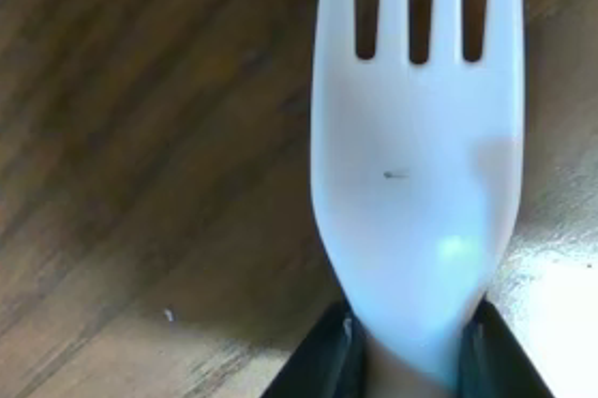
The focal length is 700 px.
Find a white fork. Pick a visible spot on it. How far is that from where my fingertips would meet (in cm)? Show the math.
Where the fingertips would meet: at (401, 359), depth ~ 9.5 cm
White fork: at (416, 125), depth ~ 8.3 cm
Ahead = object depth - fingertip depth = 8.3 - 9.5 = -1.2 cm
Right of the fingertips ~ 0.2 cm
Down from the fingertips ~ -3.2 cm
Total distance = sqrt(ahead**2 + right**2 + down**2) = sqrt((-1.2)**2 + 0.2**2 + (-3.2)**2) = 3.4 cm
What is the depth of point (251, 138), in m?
0.09
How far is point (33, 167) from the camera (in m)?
0.09
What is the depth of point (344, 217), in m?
0.09
